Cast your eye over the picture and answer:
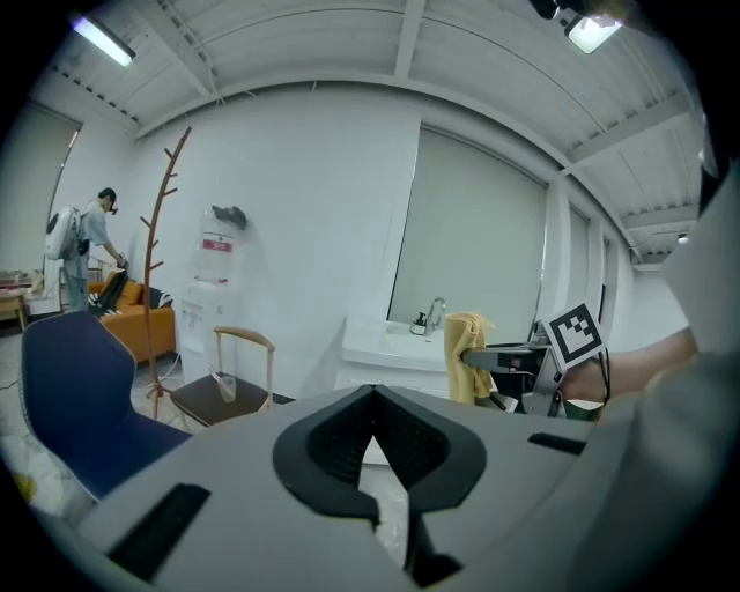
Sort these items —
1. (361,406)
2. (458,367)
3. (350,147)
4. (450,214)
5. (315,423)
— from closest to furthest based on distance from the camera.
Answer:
(315,423), (361,406), (458,367), (350,147), (450,214)

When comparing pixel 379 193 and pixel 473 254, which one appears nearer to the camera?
pixel 379 193

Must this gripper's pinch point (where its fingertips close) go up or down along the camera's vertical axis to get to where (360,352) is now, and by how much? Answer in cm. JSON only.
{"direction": "down", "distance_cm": 14.1}

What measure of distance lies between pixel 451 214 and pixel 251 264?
5.096 ft

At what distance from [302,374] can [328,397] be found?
1.245m

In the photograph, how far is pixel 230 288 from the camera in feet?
3.338

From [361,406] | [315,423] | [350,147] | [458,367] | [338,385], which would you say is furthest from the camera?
[350,147]

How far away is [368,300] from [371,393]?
1.023 meters

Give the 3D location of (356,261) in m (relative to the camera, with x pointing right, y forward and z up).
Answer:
(-0.079, 1.101, 0.230)

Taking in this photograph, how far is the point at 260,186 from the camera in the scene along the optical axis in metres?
1.038

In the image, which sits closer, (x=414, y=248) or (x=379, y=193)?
(x=379, y=193)

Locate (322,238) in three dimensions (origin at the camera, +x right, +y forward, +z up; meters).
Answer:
(-0.306, 1.083, 0.385)

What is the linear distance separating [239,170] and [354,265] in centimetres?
123.7

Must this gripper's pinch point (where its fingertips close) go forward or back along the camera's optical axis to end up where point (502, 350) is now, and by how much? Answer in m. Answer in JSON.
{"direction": "forward", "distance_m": 0.086}

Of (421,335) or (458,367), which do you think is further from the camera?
(421,335)

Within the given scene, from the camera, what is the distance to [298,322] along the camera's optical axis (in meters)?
1.116

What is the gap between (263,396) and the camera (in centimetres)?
70.7

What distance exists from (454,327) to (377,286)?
87.8 cm

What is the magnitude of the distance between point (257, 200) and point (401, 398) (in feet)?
4.846

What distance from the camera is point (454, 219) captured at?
4.112 feet

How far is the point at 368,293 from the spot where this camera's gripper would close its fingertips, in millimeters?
1011

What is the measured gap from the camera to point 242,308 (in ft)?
3.582

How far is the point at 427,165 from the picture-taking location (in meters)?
1.219

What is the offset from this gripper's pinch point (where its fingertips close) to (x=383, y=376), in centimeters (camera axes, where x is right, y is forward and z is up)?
(4.8, 55.0, -26.0)

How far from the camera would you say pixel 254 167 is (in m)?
1.022

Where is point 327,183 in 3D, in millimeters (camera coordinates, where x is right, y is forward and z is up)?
(-283, 1057, 787)

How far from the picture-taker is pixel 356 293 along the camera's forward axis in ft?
3.658
